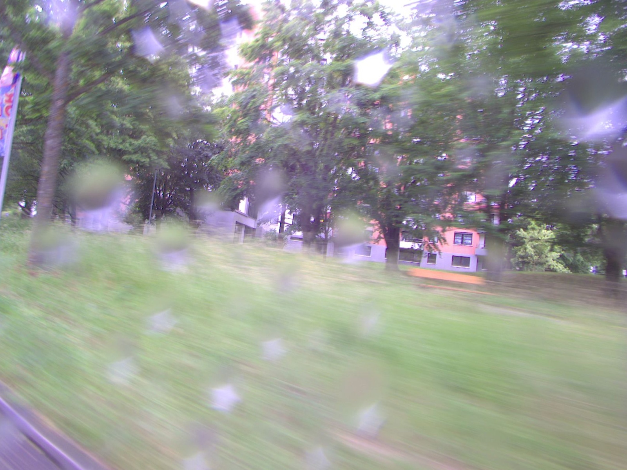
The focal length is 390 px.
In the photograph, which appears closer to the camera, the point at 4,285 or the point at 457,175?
the point at 4,285

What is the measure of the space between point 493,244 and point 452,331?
14.3 meters

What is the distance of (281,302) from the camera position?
5641 mm

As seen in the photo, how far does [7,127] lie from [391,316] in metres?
12.5

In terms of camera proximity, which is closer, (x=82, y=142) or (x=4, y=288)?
(x=4, y=288)

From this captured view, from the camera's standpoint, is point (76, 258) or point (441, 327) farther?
point (76, 258)

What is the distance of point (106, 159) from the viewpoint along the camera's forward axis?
20.6 meters

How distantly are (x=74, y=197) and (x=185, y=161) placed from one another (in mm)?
8114

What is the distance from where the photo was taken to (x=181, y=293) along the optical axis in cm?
637

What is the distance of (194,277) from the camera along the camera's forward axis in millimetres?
6937

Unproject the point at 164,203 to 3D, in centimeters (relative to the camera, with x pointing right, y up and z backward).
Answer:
(-1406, 282, -3576)

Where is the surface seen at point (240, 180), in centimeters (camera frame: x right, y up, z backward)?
(-440, 315, -2311)

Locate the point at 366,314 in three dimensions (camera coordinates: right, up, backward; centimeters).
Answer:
(66, -96, -485)

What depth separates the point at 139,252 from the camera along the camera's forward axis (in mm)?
8301

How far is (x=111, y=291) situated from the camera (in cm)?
675

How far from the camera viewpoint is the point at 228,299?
614cm

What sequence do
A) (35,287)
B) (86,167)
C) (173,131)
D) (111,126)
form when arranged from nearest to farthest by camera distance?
(35,287) → (173,131) → (111,126) → (86,167)

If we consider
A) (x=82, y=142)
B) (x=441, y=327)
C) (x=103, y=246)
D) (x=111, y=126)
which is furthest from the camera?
(x=82, y=142)

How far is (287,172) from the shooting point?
30.0 m

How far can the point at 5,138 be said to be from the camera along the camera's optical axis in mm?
10955

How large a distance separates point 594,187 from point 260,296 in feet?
47.8

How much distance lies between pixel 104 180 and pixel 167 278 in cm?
1869

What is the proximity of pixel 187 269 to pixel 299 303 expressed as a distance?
3312 mm
